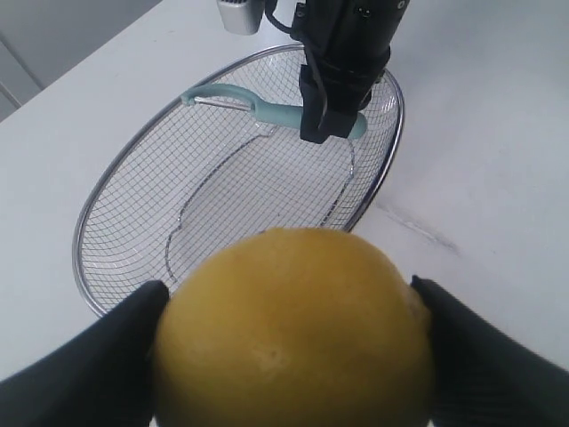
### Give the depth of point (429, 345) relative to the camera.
3.8 inches.

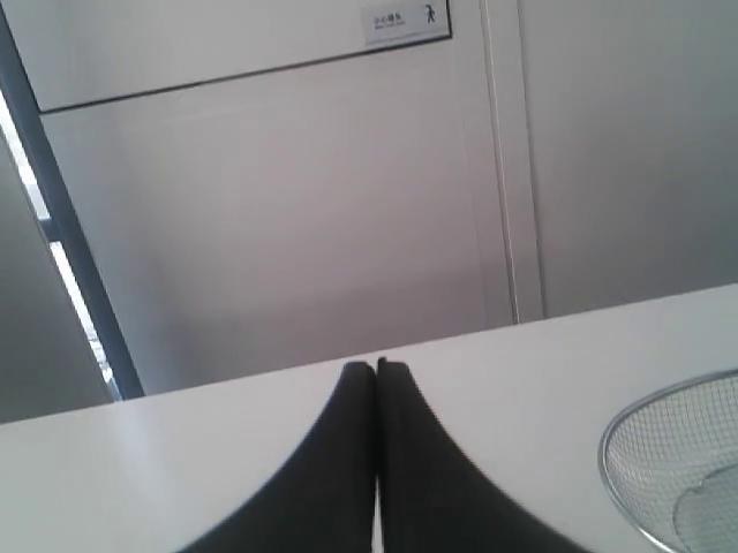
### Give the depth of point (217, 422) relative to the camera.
27.0 inches.

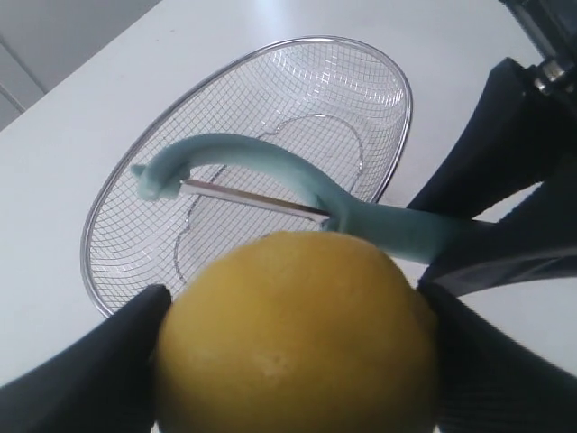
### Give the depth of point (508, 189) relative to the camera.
5.9 inches.

